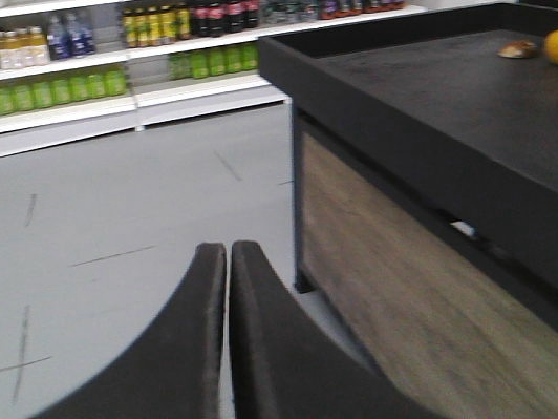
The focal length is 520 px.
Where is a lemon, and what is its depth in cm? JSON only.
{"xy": [554, 40], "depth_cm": 107.5}
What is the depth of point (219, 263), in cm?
10.3
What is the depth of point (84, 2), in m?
2.647
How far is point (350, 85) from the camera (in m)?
0.856
